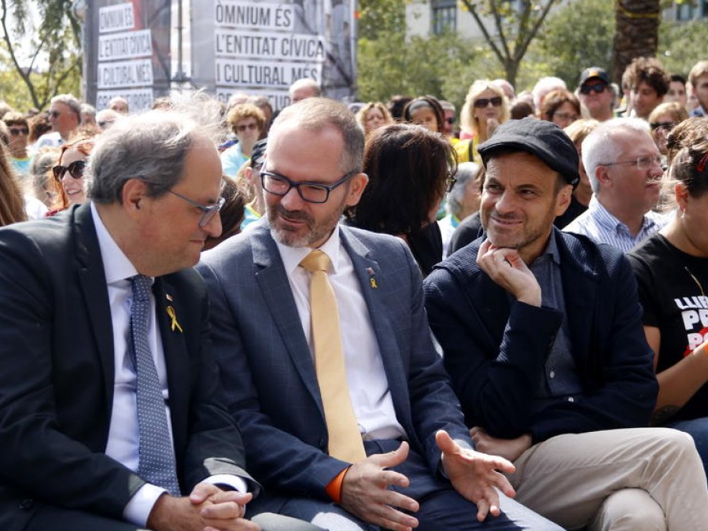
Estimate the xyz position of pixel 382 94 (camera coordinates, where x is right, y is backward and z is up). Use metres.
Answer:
(1.32, -51.71, 7.90)

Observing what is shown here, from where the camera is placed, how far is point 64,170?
5.62 meters

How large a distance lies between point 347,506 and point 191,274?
33.0 inches

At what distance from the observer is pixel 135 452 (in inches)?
123

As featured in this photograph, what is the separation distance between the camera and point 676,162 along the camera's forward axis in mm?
4469

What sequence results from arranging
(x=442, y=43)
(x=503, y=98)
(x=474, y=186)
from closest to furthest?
1. (x=474, y=186)
2. (x=503, y=98)
3. (x=442, y=43)

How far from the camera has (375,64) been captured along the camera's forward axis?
51.4 metres

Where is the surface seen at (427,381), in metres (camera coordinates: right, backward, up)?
(0.25, -3.80, -0.39)

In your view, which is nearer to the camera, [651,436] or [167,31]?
[651,436]

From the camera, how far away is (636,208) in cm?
544

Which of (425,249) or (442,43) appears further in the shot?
(442,43)

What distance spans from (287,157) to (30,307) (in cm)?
105

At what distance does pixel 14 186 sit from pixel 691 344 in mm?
2657

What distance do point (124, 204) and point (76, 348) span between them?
0.42m

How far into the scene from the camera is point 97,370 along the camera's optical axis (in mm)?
2984

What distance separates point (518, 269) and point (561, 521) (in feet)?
2.80

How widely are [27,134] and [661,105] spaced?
7.38 metres

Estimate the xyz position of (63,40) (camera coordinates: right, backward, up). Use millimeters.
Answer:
(-9943, -38025, 7700)

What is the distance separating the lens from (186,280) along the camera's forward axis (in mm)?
3358

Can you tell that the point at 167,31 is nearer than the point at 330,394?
No

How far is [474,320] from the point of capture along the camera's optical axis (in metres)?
3.94

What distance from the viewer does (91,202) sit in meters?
3.15

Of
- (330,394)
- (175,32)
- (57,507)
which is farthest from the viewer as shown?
(175,32)
